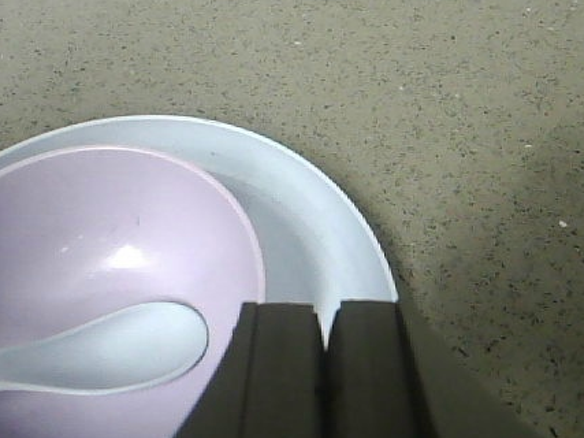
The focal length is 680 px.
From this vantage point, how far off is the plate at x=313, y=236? I'd say 0.311 meters.
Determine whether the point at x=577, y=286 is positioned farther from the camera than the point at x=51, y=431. yes
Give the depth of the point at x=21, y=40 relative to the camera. I'd say 0.406 meters.
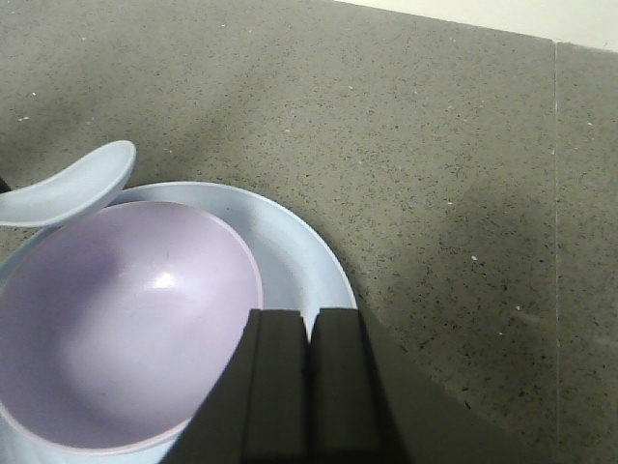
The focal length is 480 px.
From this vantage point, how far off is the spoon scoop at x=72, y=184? I'd say 0.273 meters.
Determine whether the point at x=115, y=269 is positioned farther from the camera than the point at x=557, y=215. no
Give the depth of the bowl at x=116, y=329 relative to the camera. I'd say 0.283 meters.
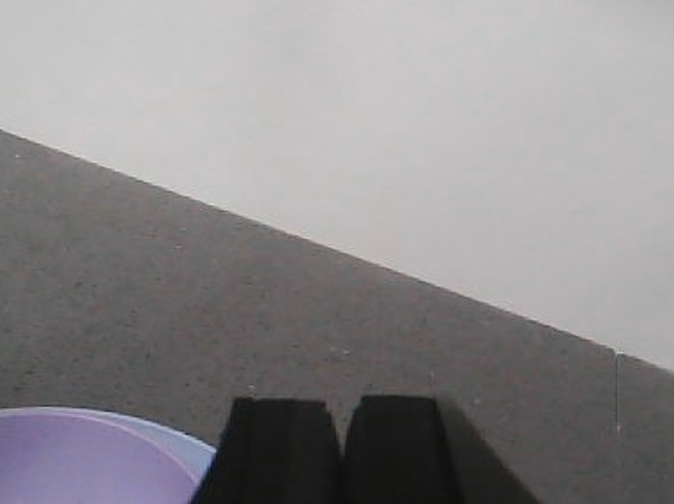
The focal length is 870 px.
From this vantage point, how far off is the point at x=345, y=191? I'd say 0.700 meters.
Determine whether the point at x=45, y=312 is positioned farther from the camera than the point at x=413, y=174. no
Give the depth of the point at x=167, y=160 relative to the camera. I'd say 0.739 meters.
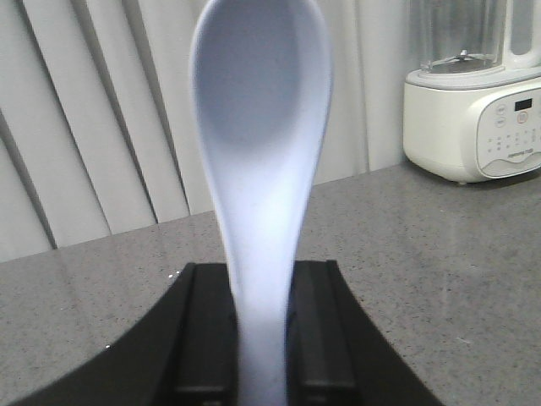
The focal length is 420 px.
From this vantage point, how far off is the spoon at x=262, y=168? I'd say 0.108 meters.
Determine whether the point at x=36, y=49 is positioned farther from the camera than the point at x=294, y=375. yes
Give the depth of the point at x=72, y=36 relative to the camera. I'd say 0.630 meters.
